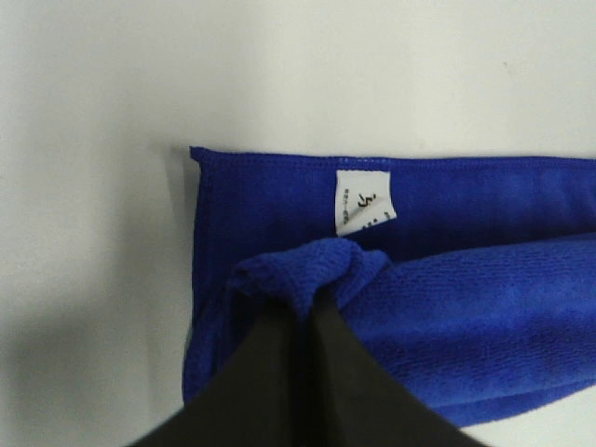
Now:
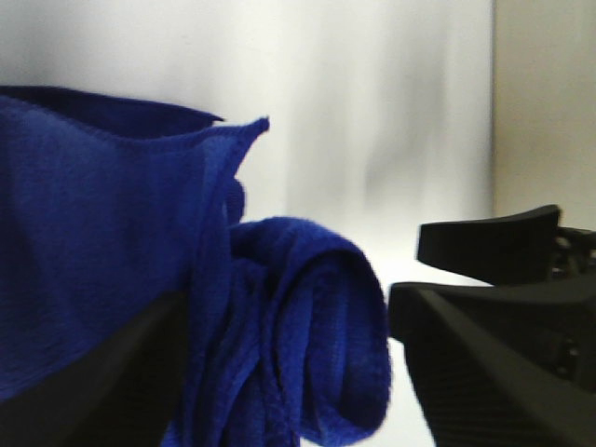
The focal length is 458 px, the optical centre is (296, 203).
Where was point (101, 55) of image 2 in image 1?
[579, 124]
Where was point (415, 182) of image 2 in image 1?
out of view
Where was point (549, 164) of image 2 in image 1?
out of view
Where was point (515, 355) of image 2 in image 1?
on the gripper
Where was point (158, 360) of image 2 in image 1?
on the gripper
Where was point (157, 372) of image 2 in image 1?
on the gripper
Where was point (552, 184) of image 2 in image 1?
out of view
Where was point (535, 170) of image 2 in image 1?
out of view
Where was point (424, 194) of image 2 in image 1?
out of view
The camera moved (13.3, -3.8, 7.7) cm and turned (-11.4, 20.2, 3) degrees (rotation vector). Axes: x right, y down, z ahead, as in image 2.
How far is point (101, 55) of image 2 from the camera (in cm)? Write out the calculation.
In image 1: (579, 124)
Lens distortion: small
With the camera's turn undone = (579, 124) rotated by (11.4, -20.2, -3) degrees = (392, 33)
Disparity in x = 392 - 101 = 291 px
Pixels from centre = 392 - 296 = 96 px
Depth = (focal length × move right - pixels from centre × move ahead) / disparity = (458 × 13.3 - 96 × 7.7) / 291 = (6091.4 - 739.2) / 291 = 5352.2 / 291 = 18.4 cm
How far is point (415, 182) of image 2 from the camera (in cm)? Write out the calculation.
In image 1: out of view, so can't triangulate
Estimated depth ≈ 35.7 cm
